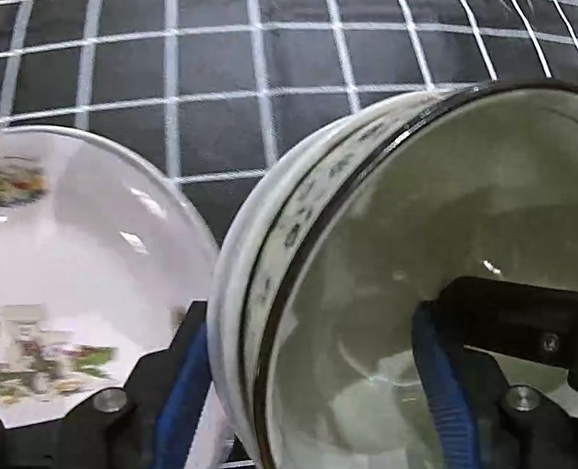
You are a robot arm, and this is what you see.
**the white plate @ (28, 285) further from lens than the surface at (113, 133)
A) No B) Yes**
A

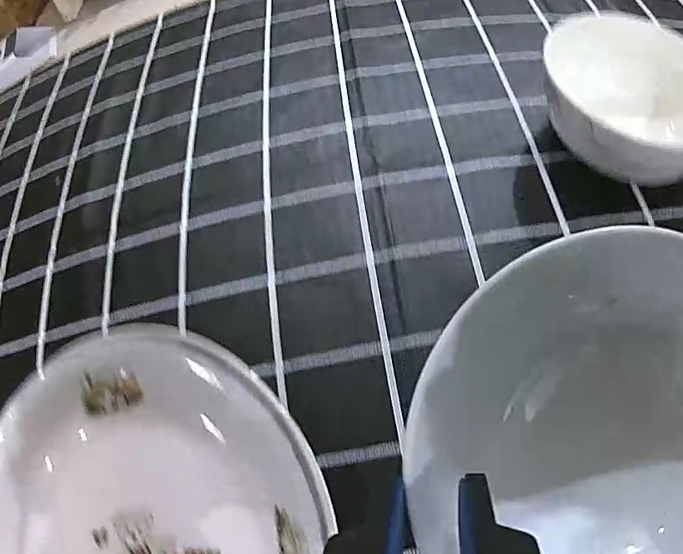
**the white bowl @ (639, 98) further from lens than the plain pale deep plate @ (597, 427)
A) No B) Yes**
B

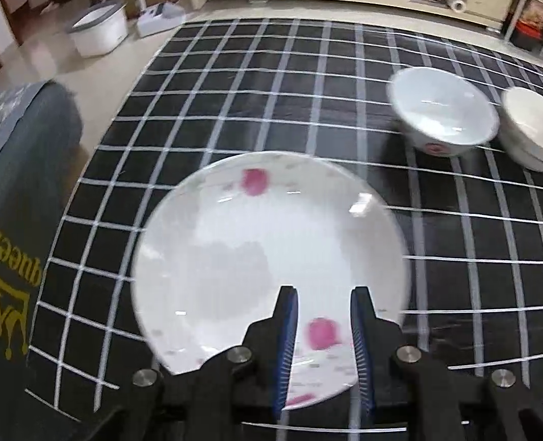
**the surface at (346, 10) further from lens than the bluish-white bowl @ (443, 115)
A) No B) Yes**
B

